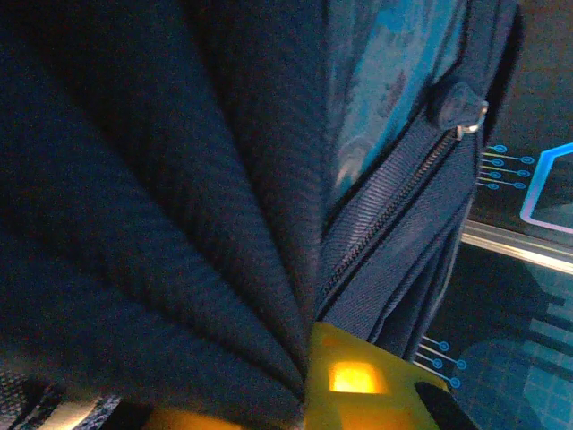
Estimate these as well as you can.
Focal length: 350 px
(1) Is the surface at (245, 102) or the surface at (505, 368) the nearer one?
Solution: Going with the surface at (245, 102).
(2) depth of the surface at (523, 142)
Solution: It's roughly 19.9 in from the lens.
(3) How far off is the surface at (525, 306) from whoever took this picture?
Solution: I'd estimate 26.8 in.
